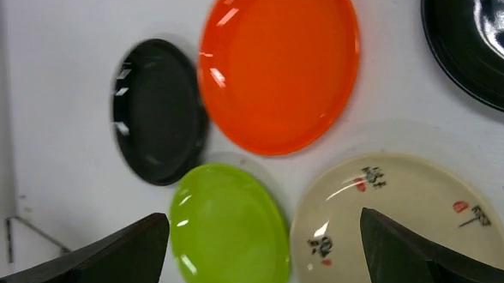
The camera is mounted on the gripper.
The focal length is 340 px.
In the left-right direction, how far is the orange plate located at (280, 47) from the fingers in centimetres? 1.0cm to the right
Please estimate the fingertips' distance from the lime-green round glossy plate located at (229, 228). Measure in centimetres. approximately 18.3cm
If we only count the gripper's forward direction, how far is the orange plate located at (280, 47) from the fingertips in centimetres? approximately 17.1cm
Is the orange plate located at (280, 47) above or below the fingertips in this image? above
